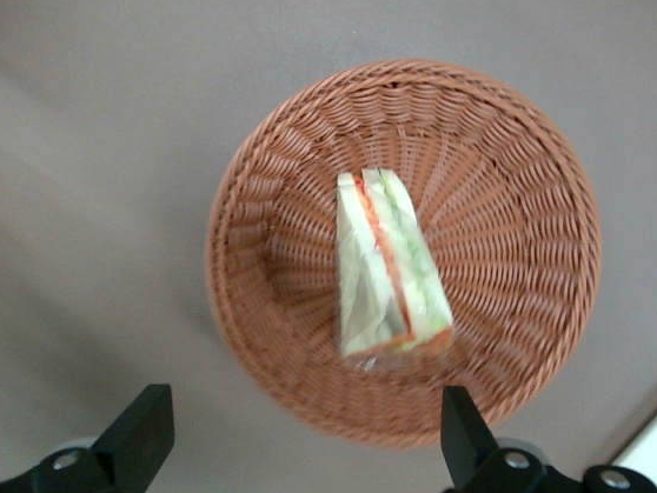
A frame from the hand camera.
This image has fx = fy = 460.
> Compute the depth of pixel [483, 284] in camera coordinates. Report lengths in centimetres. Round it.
38 centimeters
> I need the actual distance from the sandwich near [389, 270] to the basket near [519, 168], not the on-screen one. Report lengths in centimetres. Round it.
15 centimeters
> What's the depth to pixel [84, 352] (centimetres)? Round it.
42 centimeters
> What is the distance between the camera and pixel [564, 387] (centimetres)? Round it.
39 centimeters
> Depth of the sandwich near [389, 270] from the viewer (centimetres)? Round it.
29 centimeters
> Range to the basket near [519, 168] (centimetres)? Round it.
35 centimeters
